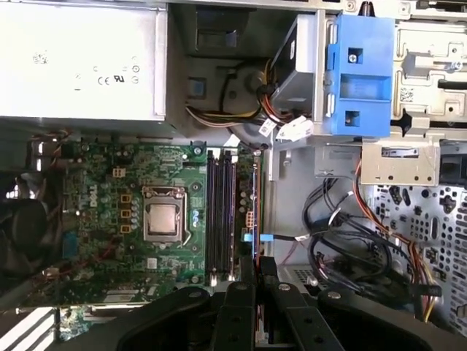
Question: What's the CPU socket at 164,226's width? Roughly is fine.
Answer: 50 millimeters

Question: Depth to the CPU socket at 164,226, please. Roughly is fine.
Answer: 345 millimeters

